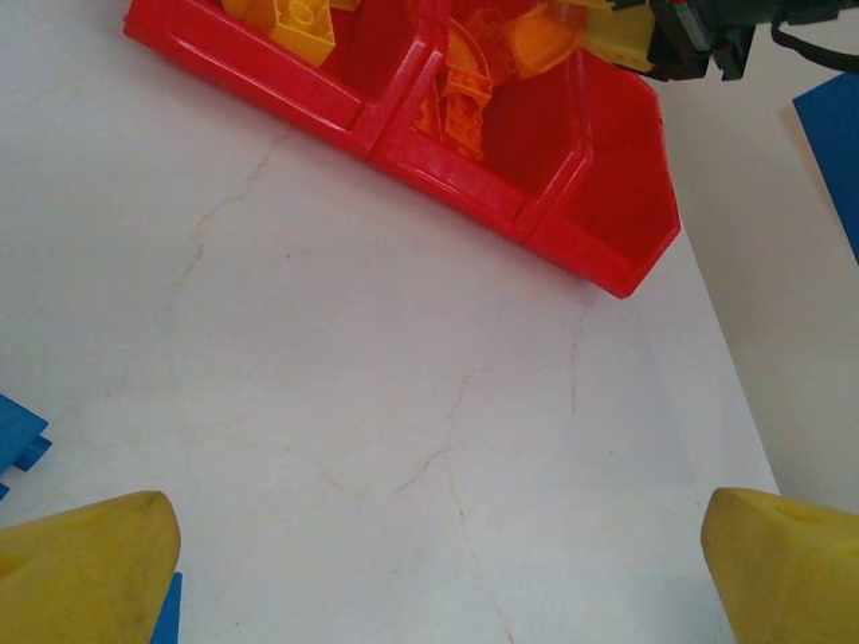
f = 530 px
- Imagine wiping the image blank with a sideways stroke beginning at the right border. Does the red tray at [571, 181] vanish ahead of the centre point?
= yes
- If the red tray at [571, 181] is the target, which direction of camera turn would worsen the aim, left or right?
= left
